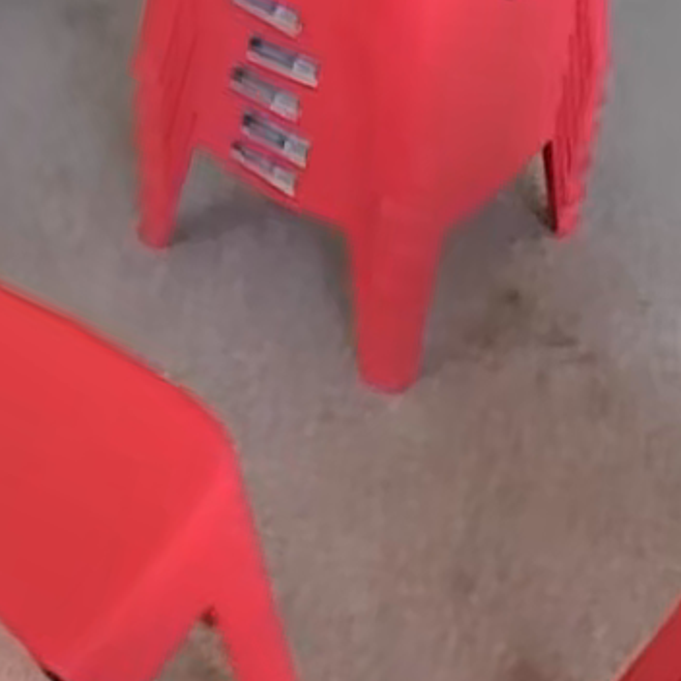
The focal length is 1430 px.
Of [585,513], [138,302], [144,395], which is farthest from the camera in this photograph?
[138,302]

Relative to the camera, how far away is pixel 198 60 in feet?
4.779

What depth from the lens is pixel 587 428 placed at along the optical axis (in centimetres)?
137.2

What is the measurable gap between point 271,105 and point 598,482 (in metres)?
0.485

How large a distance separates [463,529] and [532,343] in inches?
9.73

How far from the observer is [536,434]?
1.393 m

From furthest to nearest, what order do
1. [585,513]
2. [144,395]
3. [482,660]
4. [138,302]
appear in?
[138,302]
[585,513]
[482,660]
[144,395]

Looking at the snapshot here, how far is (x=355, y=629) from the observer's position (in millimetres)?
1322

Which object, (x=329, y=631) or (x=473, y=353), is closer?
(x=329, y=631)

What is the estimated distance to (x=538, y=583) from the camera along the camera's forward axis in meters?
1.278

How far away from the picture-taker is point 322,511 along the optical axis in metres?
1.372

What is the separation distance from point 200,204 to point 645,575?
634 millimetres

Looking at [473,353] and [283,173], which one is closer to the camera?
[283,173]

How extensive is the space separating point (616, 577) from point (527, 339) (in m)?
0.263

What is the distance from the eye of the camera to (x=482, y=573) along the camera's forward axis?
1.288 meters

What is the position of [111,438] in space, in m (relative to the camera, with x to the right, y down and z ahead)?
(-0.141, 0.059, 0.893)

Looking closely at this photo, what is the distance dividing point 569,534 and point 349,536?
210 mm

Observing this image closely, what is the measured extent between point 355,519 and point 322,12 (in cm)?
47.3

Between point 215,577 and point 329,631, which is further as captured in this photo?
point 329,631

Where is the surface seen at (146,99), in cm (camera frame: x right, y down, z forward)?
(-22.0, -27.2, 160.4)

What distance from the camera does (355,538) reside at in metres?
1.353

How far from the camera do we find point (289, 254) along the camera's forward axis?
153.4cm

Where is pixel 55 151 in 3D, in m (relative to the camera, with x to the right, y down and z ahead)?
(-0.364, -0.241, 1.820)
